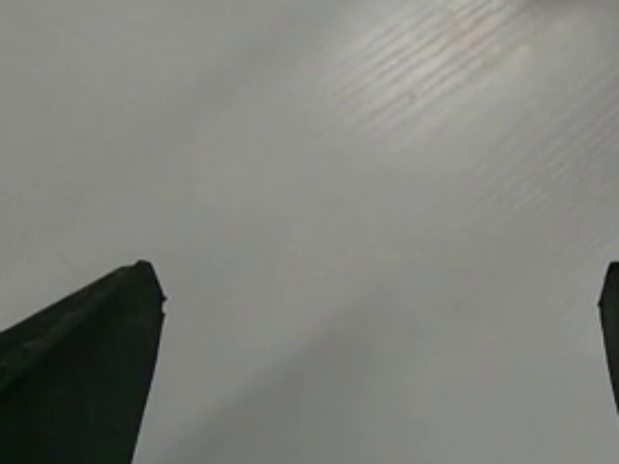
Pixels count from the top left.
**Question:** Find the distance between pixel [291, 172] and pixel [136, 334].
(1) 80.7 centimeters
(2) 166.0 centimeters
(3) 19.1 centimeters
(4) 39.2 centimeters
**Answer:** 3

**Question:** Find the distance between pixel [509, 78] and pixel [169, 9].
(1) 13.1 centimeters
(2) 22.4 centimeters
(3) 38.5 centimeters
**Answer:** 1

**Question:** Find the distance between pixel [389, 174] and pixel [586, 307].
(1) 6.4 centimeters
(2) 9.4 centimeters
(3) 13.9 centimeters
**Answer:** 2

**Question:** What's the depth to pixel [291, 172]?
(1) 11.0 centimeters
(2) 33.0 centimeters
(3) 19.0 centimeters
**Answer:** 2

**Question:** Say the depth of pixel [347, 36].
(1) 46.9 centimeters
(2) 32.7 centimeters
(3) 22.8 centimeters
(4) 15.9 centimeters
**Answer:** 2

